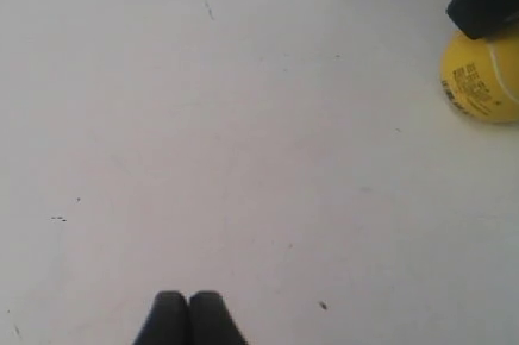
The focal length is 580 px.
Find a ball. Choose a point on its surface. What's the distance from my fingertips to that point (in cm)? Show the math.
Where the fingertips would meet: at (186, 334), depth ~ 12.0 cm
Ball: at (500, 69), depth ~ 28.6 cm
Ahead = object depth - fingertip depth = 28.6 - 12.0 = 16.6 cm
Right of the fingertips ~ 15.4 cm
Down from the fingertips ~ -8.4 cm
Straight-line distance = sqrt(ahead**2 + right**2 + down**2) = sqrt(16.6**2 + 15.4**2 + (-8.4)**2) = 24.2 cm
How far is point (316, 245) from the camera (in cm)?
26.5
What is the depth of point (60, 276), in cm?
27.0
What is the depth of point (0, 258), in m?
0.282
